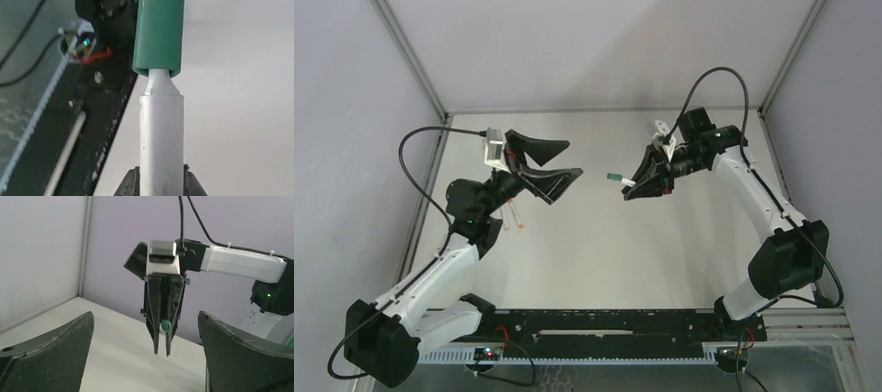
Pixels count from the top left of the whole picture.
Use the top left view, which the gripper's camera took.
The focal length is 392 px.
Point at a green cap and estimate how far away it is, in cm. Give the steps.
Position in the image: (159, 18)
Opposite edges: (138, 17), (182, 20)
Span in pixels = √((182 - 138)² + (20 - 17)²) = 44 px
True span ≈ 1.2 cm
Depth = focal length · true span / span in pixels = 392 · 1.2 / 44 = 10.7 cm
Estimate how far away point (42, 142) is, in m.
0.533
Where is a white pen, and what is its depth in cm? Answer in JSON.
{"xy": [160, 135], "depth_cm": 10.4}
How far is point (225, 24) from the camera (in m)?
0.595
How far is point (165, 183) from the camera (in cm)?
10.5
